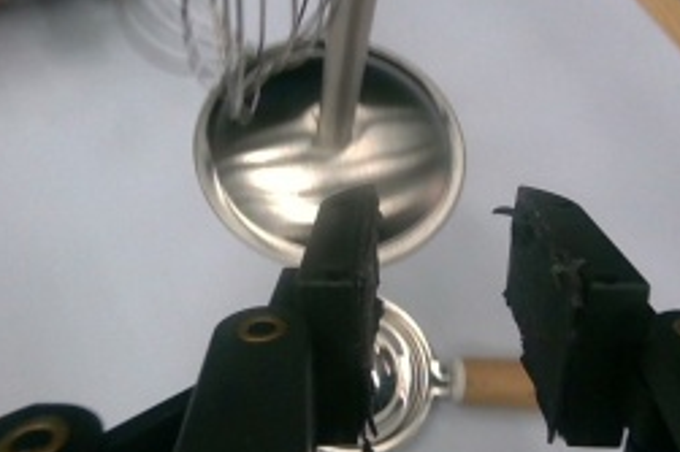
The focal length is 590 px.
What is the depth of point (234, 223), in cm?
29.8
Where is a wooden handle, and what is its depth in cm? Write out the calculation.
Location: (497, 382)
Edges: (498, 358), (498, 404)
Size in the image = 404 - 358 = 46 px
True size ≈ 2.1 cm
Distance = focal length * true size / size in the image = 590 * 2.1 / 46 = 26.9 cm
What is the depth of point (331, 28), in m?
0.241
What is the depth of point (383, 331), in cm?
27.4
